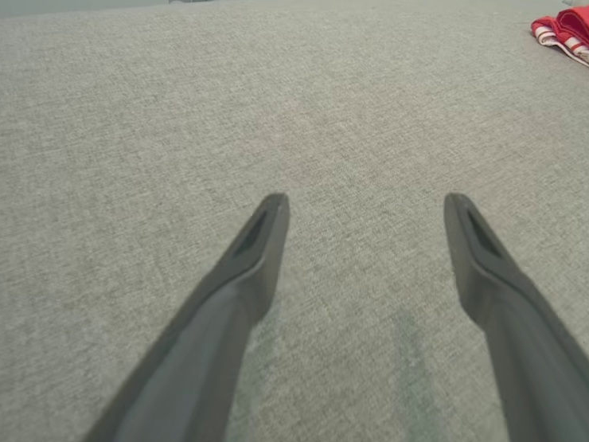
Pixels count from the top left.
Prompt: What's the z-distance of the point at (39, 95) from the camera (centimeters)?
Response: Around 18.6 cm.

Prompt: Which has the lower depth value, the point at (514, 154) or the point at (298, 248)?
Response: The point at (298, 248).

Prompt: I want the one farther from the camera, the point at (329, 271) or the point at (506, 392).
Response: The point at (329, 271).

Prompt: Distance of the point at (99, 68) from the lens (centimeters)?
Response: Around 20.6 cm.

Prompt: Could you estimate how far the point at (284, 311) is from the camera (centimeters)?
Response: Around 13.1 cm.

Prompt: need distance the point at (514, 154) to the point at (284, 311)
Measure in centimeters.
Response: Around 15.4 cm.

